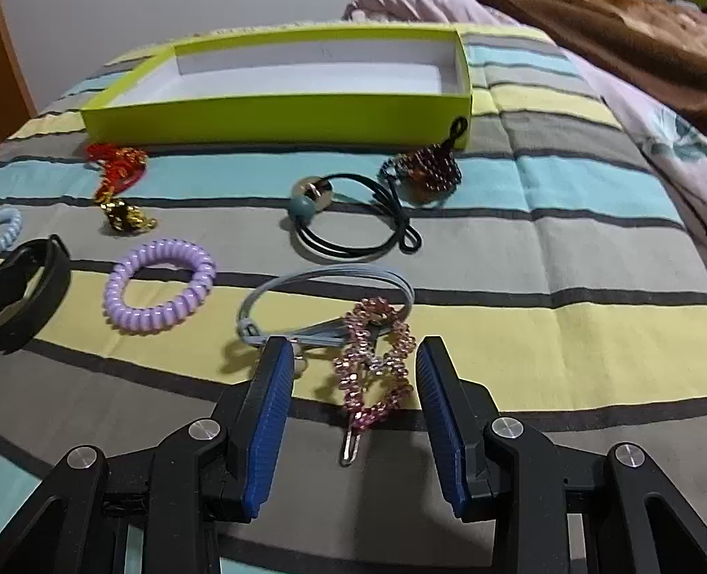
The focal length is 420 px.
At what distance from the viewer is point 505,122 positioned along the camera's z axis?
0.24m

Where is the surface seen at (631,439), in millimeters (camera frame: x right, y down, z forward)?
(92, 54, 111)

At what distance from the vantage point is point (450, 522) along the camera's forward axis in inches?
4.12

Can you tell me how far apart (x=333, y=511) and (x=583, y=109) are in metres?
0.30

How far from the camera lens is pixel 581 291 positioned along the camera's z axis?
153 millimetres

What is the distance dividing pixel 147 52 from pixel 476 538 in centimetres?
60.3

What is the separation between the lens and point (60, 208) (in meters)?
0.22

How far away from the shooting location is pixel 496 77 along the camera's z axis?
290mm

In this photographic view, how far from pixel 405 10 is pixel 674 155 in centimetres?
49.5

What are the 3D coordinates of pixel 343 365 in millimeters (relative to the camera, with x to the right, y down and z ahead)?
(-3, 26, 137)

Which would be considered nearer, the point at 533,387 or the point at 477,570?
the point at 477,570

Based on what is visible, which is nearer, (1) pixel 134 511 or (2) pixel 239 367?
(1) pixel 134 511

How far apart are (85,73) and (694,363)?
1530mm

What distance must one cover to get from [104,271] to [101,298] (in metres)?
0.02

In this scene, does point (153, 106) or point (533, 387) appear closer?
point (533, 387)

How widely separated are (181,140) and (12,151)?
22.6cm

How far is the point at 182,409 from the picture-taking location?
0.13 m

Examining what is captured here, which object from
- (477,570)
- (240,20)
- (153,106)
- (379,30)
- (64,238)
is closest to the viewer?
(477,570)

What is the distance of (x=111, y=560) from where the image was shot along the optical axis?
57 millimetres

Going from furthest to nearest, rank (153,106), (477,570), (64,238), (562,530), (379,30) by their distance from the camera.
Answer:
(379,30) → (153,106) → (64,238) → (477,570) → (562,530)

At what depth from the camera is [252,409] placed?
0.290ft

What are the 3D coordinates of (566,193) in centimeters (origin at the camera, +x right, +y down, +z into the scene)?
(11.0, -4.6, 19.2)

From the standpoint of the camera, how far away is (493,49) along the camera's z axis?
0.34m
